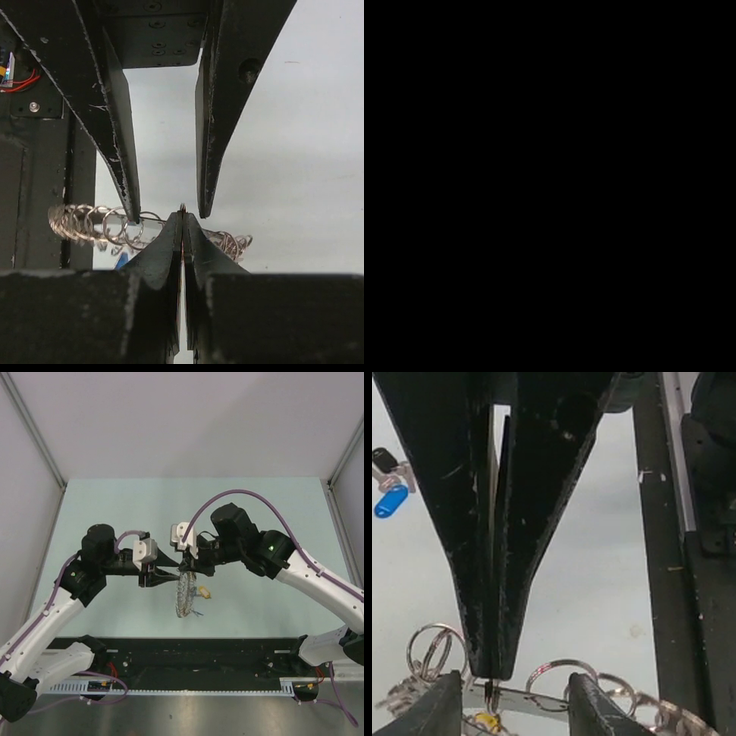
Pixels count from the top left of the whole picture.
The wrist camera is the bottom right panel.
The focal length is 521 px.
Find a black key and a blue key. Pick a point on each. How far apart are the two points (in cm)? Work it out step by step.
Black key: at (383, 462), depth: about 60.8 cm
Blue key: at (391, 502), depth: about 57.5 cm
Difference across the image: about 5.8 cm
Depth difference = 60.8 - 57.5 = 3.3 cm
Total distance = sqrt(difference across the image^2 + depth difference^2) = sqrt(5.8^2 + 3.3^2) = 6.7 cm
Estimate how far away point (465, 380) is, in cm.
9.2
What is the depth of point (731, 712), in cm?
42.2
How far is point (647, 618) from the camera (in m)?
0.476
